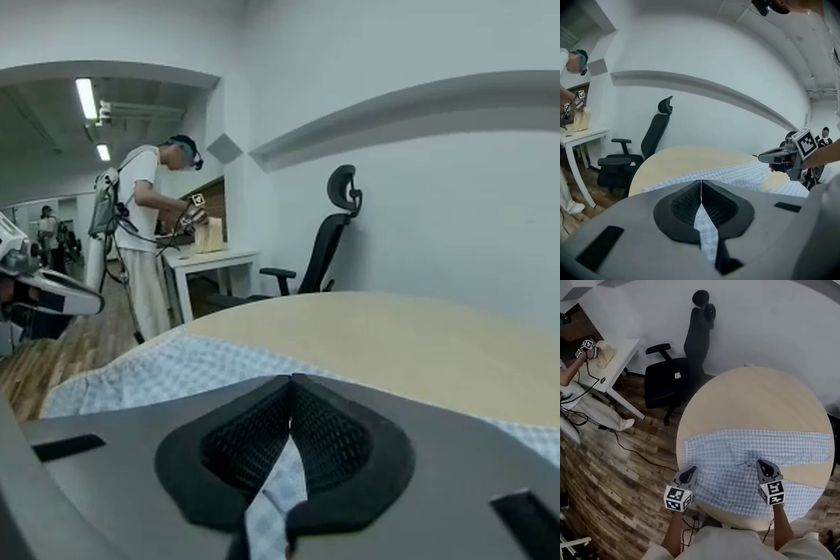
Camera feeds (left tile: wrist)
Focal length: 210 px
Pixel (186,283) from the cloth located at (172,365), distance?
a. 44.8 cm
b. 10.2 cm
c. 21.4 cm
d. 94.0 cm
d. 94.0 cm
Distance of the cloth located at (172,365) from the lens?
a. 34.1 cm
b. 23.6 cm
a. 34.1 cm
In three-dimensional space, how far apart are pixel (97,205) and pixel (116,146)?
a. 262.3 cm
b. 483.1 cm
b. 483.1 cm
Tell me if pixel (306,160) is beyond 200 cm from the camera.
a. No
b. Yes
a. No
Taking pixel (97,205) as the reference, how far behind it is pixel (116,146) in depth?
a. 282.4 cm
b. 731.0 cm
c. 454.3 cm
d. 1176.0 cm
a. 282.4 cm
